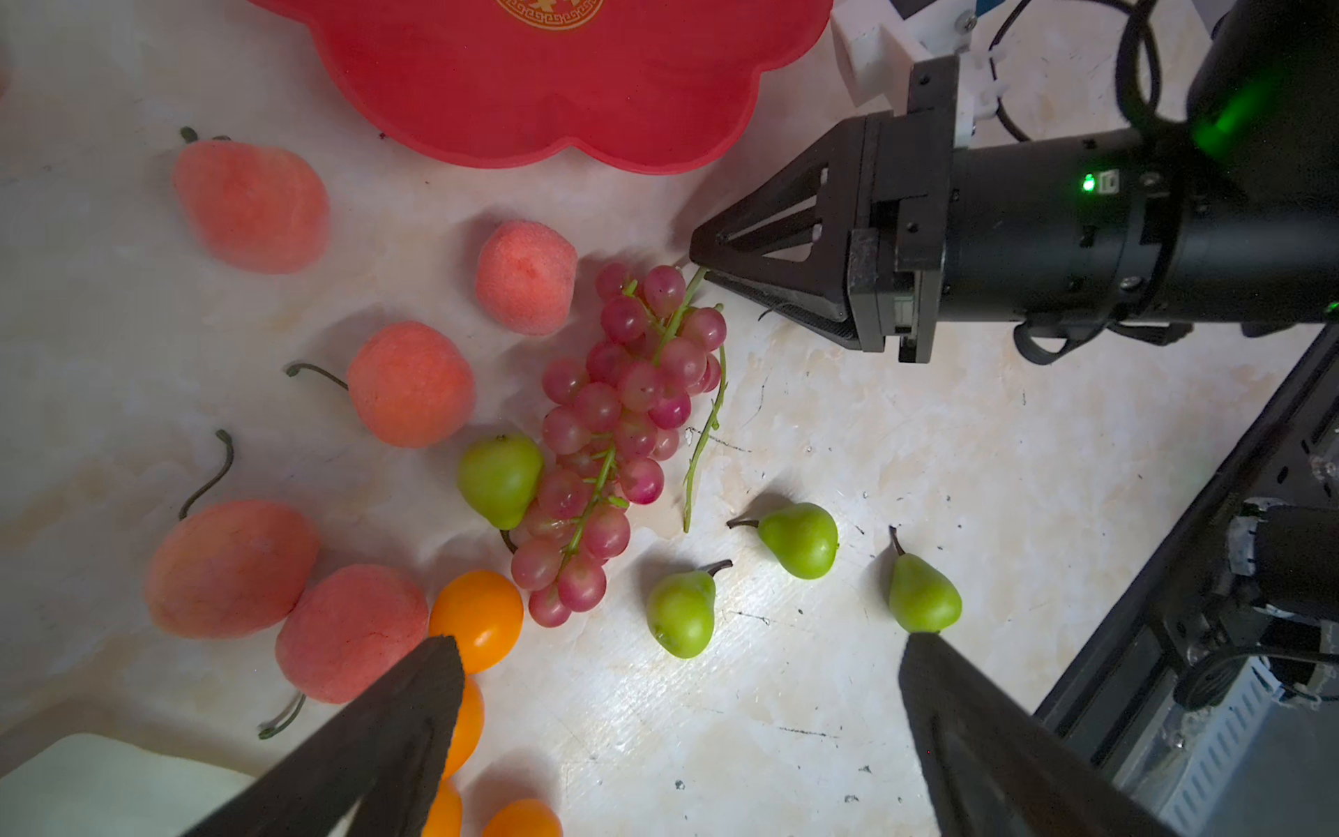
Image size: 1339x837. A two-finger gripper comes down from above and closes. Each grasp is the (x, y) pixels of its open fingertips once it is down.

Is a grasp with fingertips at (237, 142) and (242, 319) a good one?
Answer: Yes

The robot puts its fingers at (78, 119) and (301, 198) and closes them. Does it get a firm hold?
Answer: No

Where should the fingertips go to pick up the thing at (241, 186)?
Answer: [[175, 151], [368, 298]]

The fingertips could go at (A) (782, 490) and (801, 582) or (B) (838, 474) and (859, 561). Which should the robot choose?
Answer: A

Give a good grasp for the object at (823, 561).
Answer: [[768, 485], [799, 594]]

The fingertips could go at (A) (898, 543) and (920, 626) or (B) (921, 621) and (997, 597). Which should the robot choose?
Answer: A

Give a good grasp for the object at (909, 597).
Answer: [[894, 644], [918, 534]]

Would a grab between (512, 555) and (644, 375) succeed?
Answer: No

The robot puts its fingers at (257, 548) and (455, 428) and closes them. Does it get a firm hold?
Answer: No

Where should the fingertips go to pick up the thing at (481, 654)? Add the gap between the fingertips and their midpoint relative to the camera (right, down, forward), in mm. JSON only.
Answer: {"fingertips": [[534, 360], [628, 559]], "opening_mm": 90, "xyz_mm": [-41, 26, 201]}

